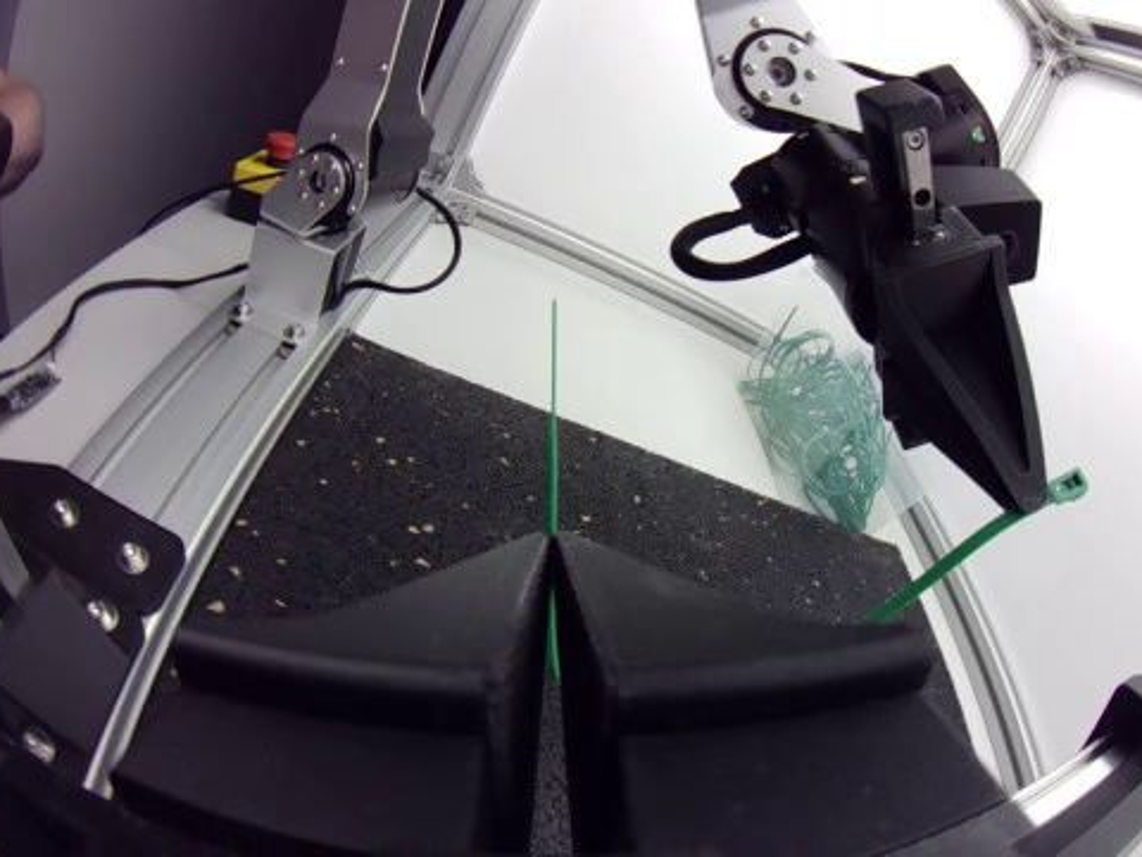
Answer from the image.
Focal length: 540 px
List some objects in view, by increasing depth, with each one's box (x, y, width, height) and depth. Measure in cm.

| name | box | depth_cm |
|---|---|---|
| black speckled rubber mat | [190, 338, 719, 514] | 30.0 |
| red emergency stop button | [266, 131, 29, 36] | 42.8 |

